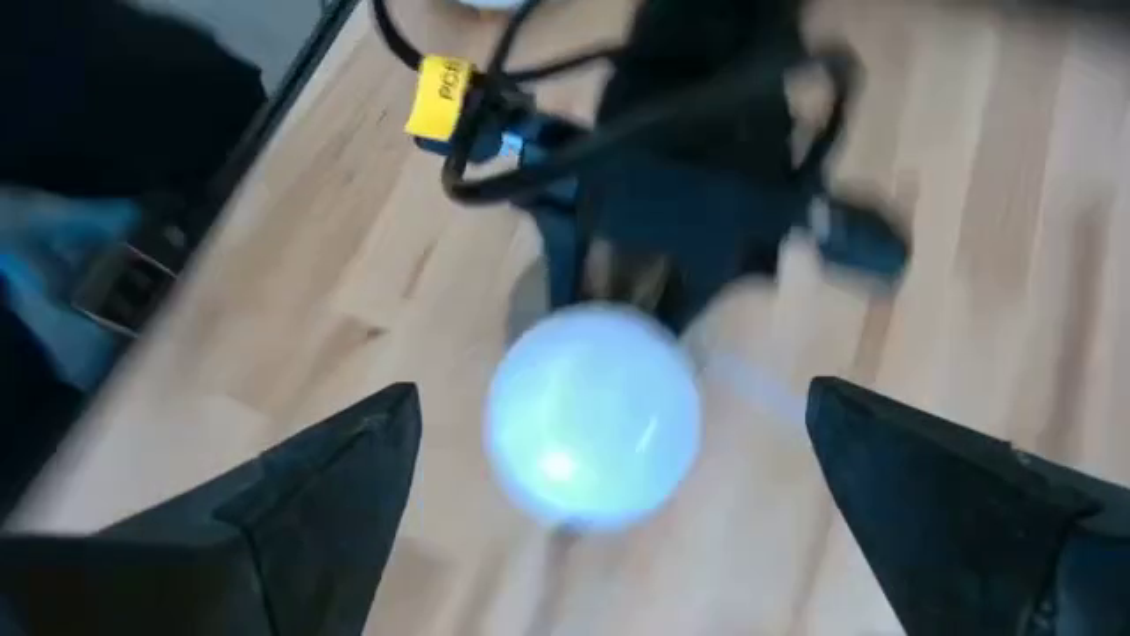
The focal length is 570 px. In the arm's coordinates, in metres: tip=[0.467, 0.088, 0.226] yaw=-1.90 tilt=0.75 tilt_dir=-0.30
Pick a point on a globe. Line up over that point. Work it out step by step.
Globe: pixel (592, 433)
Going straight down, the gripper lands at: (613, 449)
Gap right in the image ≈ -0.005 m
Gap up in the image ≈ 0.003 m
Image right, in the arm's axes = (cos(yaw), sin(yaw)) = (cos(-1.90), sin(-1.90)) = (-0.323, -0.946)
Image up, in the arm's axes = (-sin(yaw), cos(yaw)) = (0.946, -0.323)
Move = gap right × image right + gap up × image up = -0.005 × (-0.323, -0.946) + 0.003 × (0.946, -0.323) = (0.004, 0.004) m
New position = tip + move = (0.467, 0.088) + (0.004, 0.004) = (0.471, 0.092) m
Length of the move = √(0.004² + 0.004²) = 0.006 m
Lined up already (within 0.02 m)? 0.006 < 0.02, so yes
